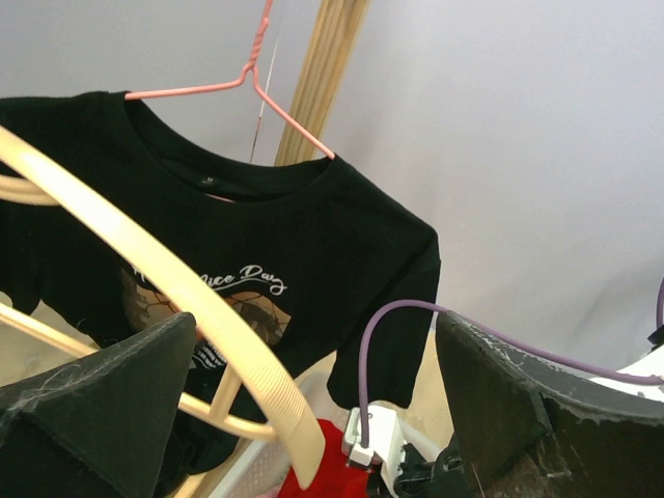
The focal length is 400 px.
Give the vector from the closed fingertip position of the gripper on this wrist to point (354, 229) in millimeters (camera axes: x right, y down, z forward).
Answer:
(24, -46, 224)

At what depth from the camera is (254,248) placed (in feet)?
1.34

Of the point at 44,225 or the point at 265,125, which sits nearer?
the point at 44,225

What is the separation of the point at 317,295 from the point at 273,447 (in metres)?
0.23

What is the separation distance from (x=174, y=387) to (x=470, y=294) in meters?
0.79

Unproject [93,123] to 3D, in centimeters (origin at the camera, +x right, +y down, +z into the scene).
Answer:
(-19.5, -10.3, 31.9)

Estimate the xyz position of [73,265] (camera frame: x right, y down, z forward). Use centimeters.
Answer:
(-28.0, 1.3, 42.4)

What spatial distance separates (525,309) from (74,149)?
30.57 inches

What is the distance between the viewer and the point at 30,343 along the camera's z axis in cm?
57.3

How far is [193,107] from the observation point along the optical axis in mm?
751

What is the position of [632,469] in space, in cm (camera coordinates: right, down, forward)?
(4.0, 2.9, 5.4)

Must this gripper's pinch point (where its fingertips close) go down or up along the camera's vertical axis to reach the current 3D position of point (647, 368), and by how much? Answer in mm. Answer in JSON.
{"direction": "down", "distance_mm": 81}

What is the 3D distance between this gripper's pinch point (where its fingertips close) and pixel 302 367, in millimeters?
383

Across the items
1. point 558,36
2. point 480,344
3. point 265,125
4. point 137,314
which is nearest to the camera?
point 480,344

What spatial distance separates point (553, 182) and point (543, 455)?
705 millimetres

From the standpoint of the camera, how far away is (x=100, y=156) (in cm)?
33.7

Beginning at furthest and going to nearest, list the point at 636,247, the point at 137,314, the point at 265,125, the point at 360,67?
1. the point at 265,125
2. the point at 360,67
3. the point at 636,247
4. the point at 137,314

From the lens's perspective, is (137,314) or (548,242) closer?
(137,314)

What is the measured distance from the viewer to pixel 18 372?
539 mm

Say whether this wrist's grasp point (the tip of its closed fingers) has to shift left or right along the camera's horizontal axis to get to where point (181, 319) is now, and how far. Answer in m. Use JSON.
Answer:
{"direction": "left", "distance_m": 0.045}

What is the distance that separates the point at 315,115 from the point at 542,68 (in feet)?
1.28

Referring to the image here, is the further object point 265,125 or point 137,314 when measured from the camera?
point 265,125

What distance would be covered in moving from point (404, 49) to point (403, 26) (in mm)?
36

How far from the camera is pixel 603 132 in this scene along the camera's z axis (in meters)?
0.61

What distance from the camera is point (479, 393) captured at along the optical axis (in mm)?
103

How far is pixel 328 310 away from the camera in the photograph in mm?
441

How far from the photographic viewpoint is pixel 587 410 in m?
0.06
